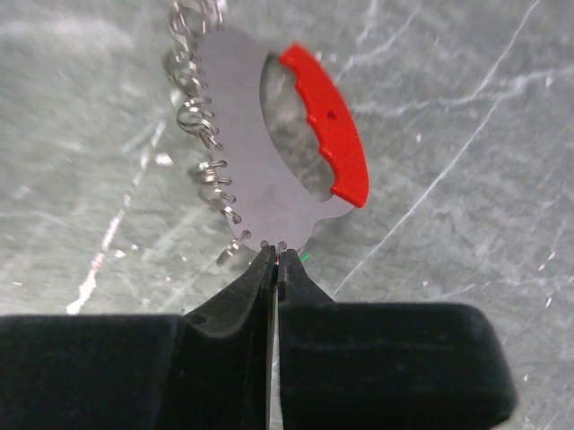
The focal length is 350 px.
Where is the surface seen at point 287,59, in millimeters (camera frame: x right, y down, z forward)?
(-4, -97, 223)

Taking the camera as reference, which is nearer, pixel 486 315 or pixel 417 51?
pixel 417 51

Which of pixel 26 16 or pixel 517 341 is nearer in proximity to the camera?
pixel 26 16

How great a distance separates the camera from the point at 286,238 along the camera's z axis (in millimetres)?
221

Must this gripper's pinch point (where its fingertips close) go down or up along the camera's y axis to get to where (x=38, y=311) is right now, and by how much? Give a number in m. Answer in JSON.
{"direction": "down", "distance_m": 0.037}

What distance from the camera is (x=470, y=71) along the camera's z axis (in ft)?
0.889

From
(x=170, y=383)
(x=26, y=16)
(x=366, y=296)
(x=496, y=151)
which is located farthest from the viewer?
(x=496, y=151)

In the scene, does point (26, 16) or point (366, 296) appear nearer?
point (26, 16)

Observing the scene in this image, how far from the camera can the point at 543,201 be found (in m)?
0.296

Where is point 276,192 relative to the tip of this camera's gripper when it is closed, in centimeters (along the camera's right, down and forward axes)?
(-0.8, -2.9, 7.1)

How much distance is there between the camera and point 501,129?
0.281 meters

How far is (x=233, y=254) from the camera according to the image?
0.220 meters

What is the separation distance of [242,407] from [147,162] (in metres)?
0.172

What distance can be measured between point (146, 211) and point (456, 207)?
220 mm

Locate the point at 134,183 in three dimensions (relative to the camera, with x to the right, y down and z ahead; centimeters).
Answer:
(-9.2, -1.7, 20.3)

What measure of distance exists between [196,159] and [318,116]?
82mm

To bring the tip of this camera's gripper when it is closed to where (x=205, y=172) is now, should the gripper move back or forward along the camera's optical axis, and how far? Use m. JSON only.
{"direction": "forward", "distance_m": 0.063}

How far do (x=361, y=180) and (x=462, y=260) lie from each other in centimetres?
10.9

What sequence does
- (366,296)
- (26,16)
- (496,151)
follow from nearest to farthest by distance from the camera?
(26,16) < (366,296) < (496,151)

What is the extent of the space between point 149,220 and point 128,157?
0.038 m

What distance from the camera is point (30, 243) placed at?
188 mm

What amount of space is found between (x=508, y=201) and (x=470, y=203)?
0.039 metres

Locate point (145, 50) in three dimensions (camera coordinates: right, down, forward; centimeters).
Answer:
(-8.6, -9.4, 20.3)

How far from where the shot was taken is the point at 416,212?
25.9 cm

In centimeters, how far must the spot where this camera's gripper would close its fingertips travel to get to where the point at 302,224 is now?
7.7

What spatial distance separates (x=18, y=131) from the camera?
18.6cm

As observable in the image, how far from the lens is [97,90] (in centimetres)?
19.6
